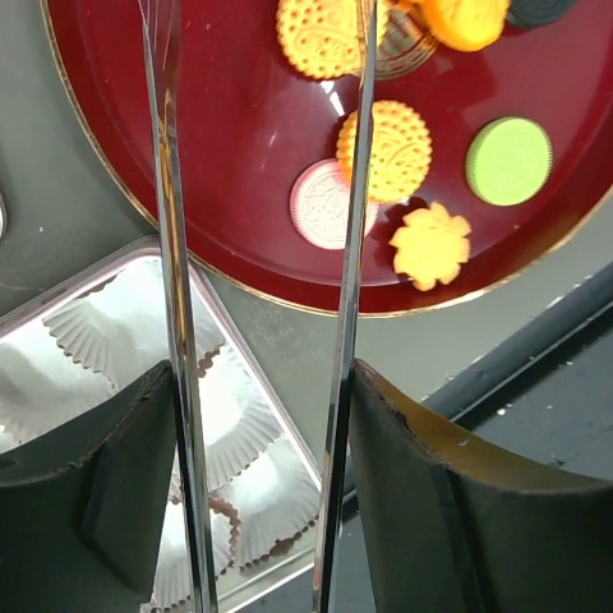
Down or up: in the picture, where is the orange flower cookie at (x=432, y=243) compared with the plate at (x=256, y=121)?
down

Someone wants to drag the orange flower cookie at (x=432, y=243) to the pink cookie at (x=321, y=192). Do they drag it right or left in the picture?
left

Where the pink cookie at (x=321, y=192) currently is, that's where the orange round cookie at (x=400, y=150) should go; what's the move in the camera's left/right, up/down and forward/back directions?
left by 3.7cm, down by 1.9cm and forward by 0.8cm

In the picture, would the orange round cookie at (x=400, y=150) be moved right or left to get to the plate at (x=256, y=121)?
left

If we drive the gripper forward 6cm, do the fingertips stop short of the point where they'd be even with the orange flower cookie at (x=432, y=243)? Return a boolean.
true

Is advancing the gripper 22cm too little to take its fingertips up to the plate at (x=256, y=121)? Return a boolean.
false

